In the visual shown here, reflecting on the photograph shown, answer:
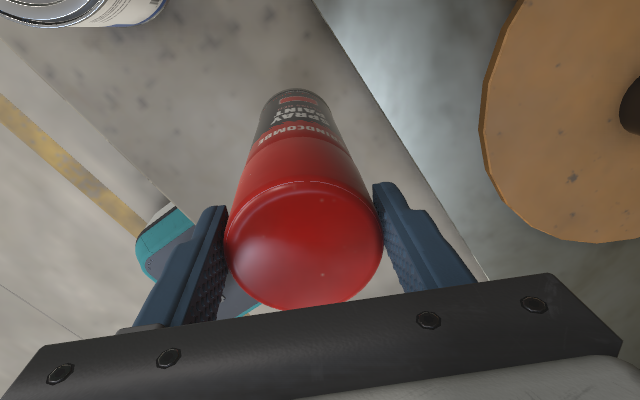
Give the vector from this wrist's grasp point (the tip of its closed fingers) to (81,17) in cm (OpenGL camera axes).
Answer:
(-14.0, 11.9, -5.7)

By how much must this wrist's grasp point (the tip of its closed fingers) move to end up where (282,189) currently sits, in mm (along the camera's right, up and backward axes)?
(-5, 10, 37)

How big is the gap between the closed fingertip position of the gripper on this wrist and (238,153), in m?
0.244

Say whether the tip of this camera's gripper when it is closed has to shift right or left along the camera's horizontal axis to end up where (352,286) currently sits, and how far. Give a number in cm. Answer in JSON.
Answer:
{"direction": "right", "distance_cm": 2.2}

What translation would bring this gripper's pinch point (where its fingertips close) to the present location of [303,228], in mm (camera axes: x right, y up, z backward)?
(2, -5, 30)

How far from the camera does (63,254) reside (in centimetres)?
135.3

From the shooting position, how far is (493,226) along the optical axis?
0.442 meters

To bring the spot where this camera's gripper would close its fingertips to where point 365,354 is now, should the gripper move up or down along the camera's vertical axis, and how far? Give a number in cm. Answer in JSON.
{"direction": "down", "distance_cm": 2.2}

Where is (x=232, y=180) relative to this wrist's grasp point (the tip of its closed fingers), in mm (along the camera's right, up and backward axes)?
(-90, 28, -236)

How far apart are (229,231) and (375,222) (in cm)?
5.5

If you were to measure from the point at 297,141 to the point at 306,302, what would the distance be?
72 mm

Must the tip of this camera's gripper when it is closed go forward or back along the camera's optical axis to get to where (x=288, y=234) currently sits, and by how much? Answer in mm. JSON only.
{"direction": "back", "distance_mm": 29}

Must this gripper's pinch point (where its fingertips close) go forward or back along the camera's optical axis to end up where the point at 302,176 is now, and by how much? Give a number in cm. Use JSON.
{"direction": "back", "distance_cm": 3.6}

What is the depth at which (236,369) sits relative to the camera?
0.210 ft

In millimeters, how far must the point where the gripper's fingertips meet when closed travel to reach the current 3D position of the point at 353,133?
241

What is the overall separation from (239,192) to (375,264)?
62 millimetres

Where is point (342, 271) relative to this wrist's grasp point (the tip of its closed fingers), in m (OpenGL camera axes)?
(0.017, -0.023, 0.020)

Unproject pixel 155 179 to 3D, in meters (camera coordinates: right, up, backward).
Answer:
(-0.181, 0.023, -0.393)

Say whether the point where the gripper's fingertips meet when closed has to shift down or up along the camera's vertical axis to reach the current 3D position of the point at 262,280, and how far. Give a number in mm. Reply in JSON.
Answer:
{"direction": "down", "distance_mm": 26}

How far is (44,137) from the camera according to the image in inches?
45.64
